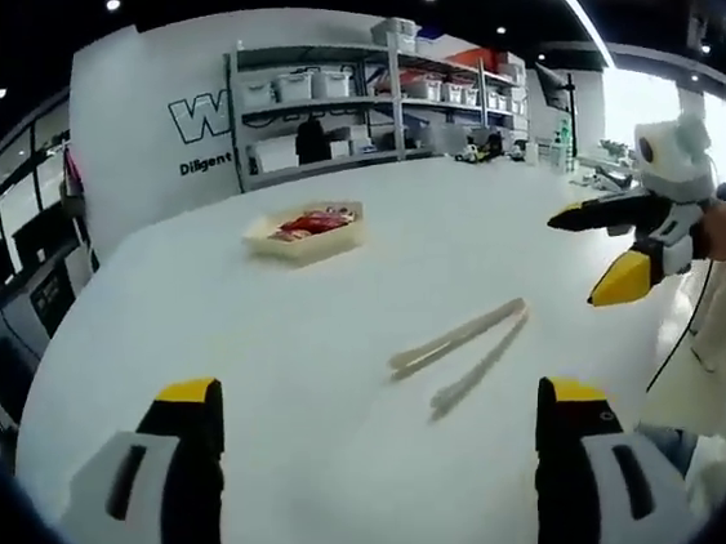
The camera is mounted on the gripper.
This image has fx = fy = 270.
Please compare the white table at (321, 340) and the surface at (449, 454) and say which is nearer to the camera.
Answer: The surface at (449, 454).
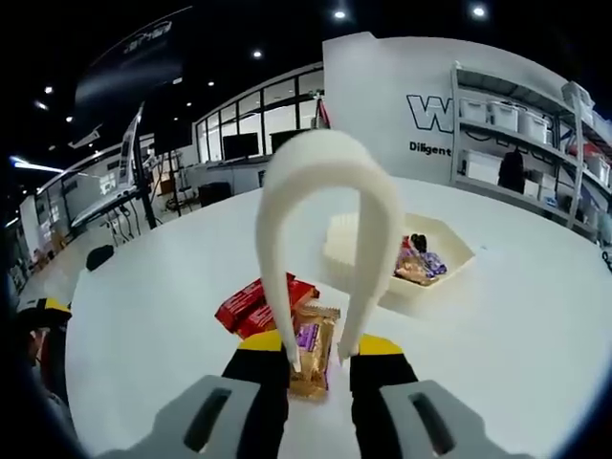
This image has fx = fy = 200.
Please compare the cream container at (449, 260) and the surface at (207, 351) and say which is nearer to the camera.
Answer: The surface at (207, 351).
